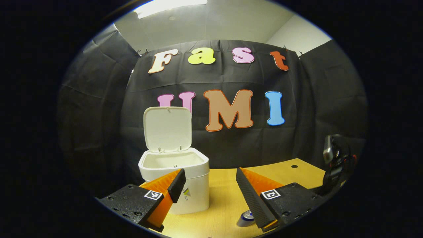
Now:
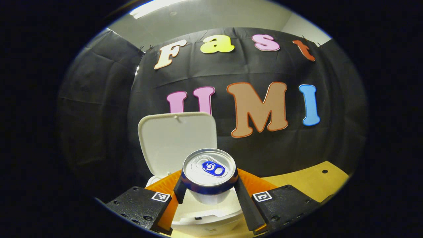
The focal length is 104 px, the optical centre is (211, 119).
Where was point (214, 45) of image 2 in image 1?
[200, 57]
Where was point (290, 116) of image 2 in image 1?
[256, 116]
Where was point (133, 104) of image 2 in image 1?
[127, 102]
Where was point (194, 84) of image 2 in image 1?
[180, 89]
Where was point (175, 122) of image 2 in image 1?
[167, 113]
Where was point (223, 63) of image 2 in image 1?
[204, 73]
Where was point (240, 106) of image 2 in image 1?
[212, 107]
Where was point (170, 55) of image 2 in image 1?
[163, 62]
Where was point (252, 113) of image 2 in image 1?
[222, 113]
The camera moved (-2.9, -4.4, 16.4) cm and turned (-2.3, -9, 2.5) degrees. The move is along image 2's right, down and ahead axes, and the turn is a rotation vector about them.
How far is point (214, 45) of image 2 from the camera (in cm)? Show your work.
Match in image 1: (200, 57)
Lens distortion: too large to triangulate
Depth by eye ≈ 53.5 cm
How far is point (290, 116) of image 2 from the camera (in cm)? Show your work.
Match in image 1: (256, 116)
Lens distortion: too large to triangulate
Depth by eye ≈ 43.8 cm
